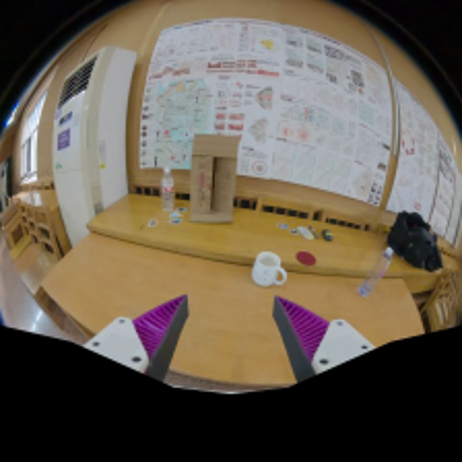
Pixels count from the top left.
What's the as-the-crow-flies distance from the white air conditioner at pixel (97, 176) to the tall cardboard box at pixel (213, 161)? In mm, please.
649 mm.
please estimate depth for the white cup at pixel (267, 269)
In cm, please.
55.5 cm.
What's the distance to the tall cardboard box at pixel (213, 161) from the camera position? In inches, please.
33.1 in.
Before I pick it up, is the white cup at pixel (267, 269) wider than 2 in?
Yes.
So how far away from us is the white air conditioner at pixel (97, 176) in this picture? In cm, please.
74.8 cm.
